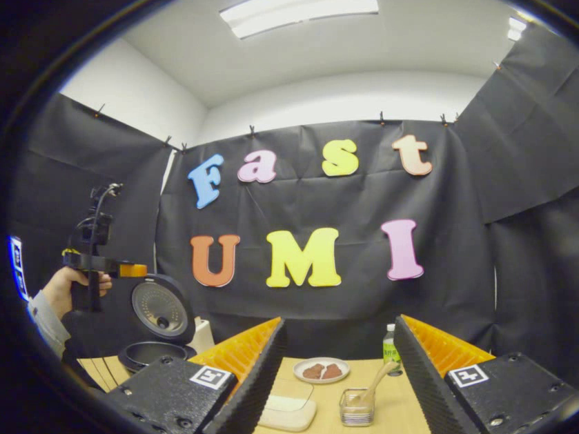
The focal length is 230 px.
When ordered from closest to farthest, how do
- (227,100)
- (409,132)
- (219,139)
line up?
(409,132) < (219,139) < (227,100)

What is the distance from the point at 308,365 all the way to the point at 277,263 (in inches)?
20.87

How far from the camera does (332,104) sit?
1657 millimetres

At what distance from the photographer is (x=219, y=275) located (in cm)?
106.9

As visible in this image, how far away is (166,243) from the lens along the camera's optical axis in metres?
1.193

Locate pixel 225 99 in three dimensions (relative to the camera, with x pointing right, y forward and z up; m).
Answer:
(-0.870, 2.309, 1.620)

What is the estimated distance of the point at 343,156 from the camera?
3.690ft

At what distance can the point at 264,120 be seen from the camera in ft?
6.050

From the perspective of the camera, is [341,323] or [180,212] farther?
[180,212]

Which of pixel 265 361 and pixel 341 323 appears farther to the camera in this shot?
pixel 341 323

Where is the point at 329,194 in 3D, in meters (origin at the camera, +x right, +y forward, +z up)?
(0.194, 1.075, 0.124)

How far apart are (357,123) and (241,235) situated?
0.970m

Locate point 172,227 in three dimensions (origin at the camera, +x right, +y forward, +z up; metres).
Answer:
(-0.722, 1.230, -0.055)

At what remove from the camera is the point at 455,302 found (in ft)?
2.291

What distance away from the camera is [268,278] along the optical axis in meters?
1.002

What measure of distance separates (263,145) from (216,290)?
95.6 centimetres

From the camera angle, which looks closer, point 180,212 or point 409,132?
point 409,132

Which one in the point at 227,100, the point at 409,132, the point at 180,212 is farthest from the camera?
the point at 227,100

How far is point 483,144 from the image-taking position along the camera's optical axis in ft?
2.356

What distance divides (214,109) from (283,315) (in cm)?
257.5

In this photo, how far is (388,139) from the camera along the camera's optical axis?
43.07 inches

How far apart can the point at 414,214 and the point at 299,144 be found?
2.488 feet

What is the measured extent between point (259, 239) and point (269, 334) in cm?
97.3
